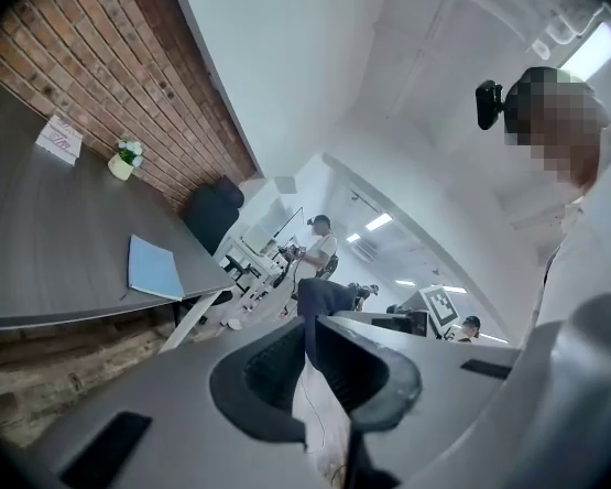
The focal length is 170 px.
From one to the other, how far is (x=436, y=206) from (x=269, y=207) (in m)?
2.06

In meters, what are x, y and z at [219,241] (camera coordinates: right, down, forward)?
(-0.788, -0.021, 1.431)

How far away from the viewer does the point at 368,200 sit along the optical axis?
3.48 m

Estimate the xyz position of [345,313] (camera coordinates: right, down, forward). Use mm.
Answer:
(48, 83, 191)

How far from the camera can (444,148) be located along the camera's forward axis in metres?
1.57

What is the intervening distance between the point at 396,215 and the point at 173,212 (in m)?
2.04

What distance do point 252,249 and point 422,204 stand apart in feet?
6.41

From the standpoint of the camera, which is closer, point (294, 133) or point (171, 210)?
point (171, 210)

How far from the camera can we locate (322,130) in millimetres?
1688

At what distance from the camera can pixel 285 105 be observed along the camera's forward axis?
1011 millimetres

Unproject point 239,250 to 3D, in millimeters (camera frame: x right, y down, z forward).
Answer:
(-682, 66, 1653)

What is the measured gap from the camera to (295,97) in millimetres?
1015

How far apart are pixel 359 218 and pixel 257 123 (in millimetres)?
3852

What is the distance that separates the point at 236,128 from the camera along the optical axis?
3.278 ft

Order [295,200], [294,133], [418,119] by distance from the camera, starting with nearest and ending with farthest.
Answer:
[294,133] < [418,119] < [295,200]

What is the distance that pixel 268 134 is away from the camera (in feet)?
3.71

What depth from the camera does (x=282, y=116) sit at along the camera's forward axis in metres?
1.08

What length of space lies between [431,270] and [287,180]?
14.244 feet

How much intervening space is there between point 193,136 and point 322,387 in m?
2.67

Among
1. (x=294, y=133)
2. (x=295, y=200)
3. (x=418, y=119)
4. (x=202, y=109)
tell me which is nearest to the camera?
(x=202, y=109)

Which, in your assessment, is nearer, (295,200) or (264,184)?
(264,184)

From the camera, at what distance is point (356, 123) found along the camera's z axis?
1756mm

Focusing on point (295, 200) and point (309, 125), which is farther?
point (295, 200)
